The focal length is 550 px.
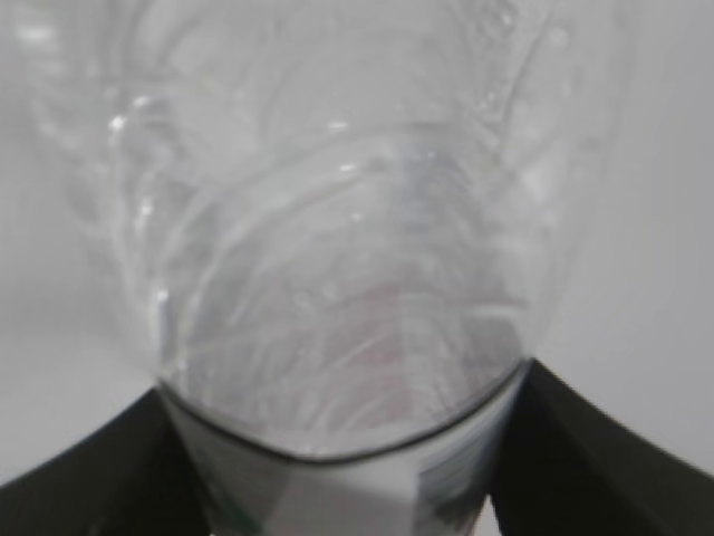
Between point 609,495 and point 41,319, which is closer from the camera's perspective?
point 609,495

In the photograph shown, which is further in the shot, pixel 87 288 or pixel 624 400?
pixel 624 400

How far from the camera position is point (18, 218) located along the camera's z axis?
0.683 feet

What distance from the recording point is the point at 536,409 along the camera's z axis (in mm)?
85

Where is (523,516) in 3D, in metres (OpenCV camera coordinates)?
(0.026, 0.042, 0.087)

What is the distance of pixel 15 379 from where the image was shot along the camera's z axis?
9.14 inches

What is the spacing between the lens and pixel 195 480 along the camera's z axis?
8.9 cm

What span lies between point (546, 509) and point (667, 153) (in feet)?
1.116

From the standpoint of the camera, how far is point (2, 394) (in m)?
0.230

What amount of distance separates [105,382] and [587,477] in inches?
10.13

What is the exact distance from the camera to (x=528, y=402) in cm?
8.7

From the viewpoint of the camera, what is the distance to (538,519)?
0.081m

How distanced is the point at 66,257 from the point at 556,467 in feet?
0.710

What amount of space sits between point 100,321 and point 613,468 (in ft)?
0.788

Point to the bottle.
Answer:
(336, 257)

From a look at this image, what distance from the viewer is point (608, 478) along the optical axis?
0.218 ft

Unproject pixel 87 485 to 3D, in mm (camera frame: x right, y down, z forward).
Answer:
(-33, 29, 66)

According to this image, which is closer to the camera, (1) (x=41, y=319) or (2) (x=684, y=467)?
(2) (x=684, y=467)
